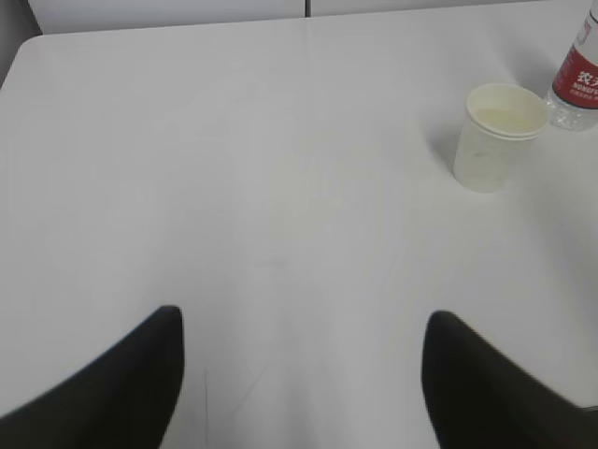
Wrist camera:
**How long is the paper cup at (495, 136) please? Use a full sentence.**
Lengthwise, the paper cup at (495, 136) comes in at around 10.0 cm.

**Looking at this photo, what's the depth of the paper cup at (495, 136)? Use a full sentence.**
The estimated depth of the paper cup at (495, 136) from the camera is 39.2 cm.

